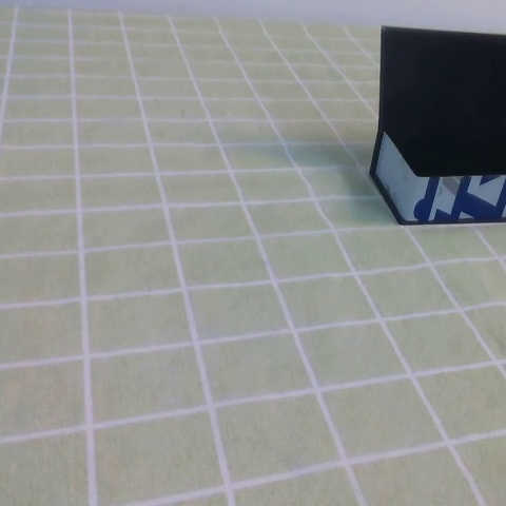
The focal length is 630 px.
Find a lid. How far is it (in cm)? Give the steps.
Position in the image: (477, 90)
Endpoints: (480, 149), (488, 35)
Size in pixels = √((488 - 480)² + (149 - 35)²) = 114 px
Actual size ≈ 7.9 cm
Distance from the camera = focal length · actual size / size in pixels = 630 · 7.9 / 114 = 43.7 cm
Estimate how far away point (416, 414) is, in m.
0.275
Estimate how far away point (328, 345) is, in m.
0.303
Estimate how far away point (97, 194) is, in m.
0.380
